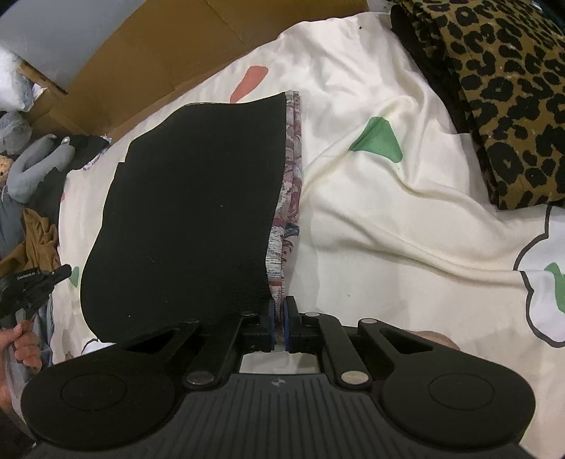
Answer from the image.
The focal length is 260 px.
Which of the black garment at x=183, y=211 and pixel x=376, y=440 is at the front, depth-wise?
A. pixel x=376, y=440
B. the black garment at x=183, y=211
A
